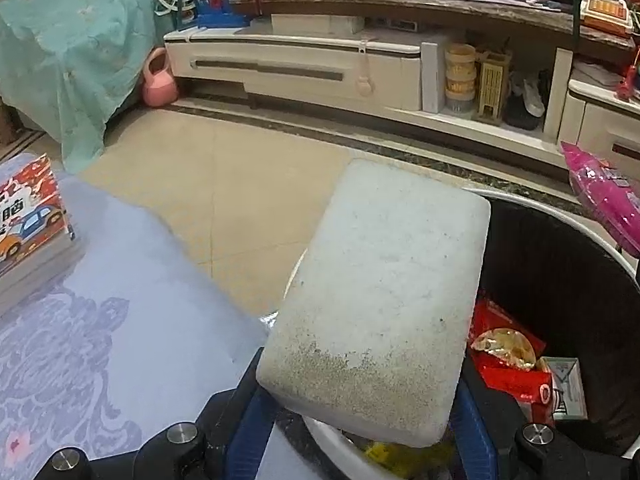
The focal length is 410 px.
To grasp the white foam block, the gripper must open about 1.8 inches.
